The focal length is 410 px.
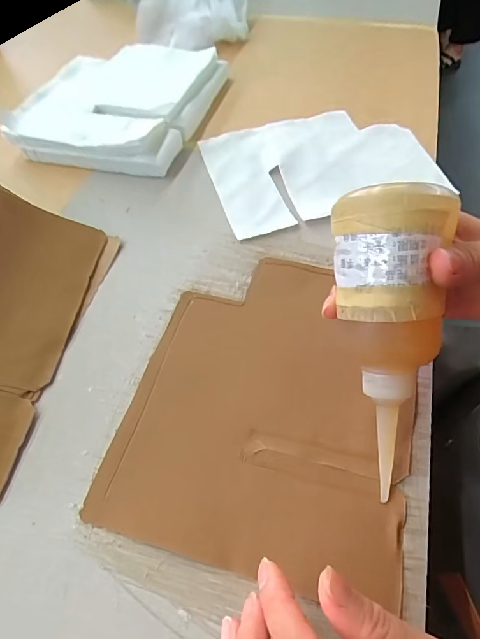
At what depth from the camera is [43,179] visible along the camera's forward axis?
0.46 m

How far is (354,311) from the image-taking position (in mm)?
220

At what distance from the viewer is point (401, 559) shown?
0.23 meters

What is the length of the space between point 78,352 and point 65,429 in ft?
0.21

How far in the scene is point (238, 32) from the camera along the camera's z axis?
2.034ft

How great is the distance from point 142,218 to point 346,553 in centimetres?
33.6

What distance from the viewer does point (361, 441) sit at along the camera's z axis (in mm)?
266

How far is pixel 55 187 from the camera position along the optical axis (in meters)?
0.46

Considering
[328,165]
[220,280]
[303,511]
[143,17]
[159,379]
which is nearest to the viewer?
[303,511]

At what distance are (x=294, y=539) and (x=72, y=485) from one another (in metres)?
0.15

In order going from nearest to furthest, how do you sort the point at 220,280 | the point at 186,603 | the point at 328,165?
the point at 186,603 → the point at 220,280 → the point at 328,165

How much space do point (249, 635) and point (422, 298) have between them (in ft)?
0.58

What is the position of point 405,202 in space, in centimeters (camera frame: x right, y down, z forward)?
(7.9, -5.6, 19.8)

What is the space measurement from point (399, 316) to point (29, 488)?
25.1 cm

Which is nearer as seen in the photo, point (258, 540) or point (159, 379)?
point (258, 540)

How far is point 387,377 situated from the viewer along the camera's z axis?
227mm

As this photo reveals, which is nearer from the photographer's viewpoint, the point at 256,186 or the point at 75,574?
the point at 75,574

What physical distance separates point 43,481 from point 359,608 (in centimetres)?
20.5

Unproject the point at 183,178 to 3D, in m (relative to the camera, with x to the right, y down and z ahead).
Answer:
(-0.060, -0.149, 0.445)

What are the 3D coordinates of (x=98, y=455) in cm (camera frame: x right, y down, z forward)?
(-9.6, 9.3, 27.4)

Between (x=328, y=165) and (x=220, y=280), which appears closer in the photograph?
(x=220, y=280)

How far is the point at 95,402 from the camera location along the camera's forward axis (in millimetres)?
298

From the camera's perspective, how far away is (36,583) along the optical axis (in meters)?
0.23
